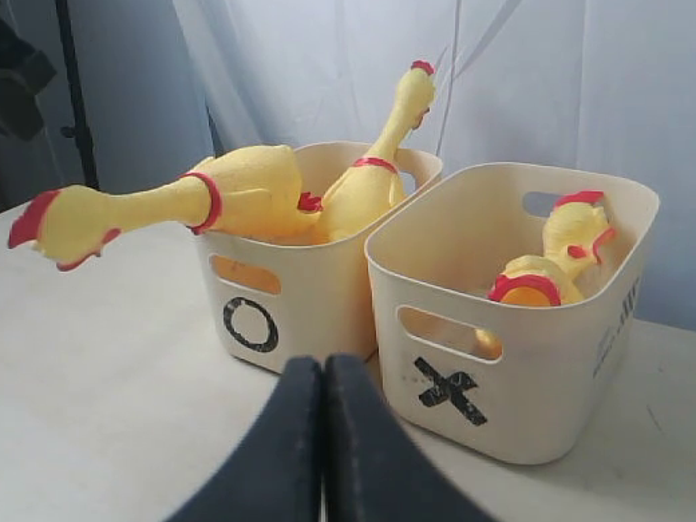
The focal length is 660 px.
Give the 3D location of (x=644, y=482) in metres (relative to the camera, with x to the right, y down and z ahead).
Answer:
(0.202, 0.150, 0.470)

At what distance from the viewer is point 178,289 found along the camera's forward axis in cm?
74.7

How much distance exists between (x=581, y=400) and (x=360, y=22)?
0.528m

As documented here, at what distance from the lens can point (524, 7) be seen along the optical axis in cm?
68.4

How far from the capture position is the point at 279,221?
1.877ft

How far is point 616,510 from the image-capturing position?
45.2cm

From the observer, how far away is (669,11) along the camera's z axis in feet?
2.022

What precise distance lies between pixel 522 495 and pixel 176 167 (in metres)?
1.042

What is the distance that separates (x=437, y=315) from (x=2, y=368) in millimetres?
441

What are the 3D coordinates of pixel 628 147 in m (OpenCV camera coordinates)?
(0.290, -0.118, 0.694)

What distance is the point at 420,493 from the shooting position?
0.075m

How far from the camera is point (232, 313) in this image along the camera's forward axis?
56.7 centimetres

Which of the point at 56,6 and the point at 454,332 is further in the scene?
the point at 56,6

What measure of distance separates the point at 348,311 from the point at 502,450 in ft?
0.516

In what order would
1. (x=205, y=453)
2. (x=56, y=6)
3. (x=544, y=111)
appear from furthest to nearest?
1. (x=56, y=6)
2. (x=544, y=111)
3. (x=205, y=453)

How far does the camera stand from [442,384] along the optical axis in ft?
1.585

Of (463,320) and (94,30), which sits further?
(94,30)

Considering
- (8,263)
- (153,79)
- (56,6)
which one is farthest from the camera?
(153,79)

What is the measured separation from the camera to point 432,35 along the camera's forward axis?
75.3 cm

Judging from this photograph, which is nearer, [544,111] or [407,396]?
[407,396]

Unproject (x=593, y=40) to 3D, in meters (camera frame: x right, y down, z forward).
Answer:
(0.245, -0.221, 0.664)

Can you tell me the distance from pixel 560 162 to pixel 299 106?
0.374m

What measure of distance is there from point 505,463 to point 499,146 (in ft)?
1.317
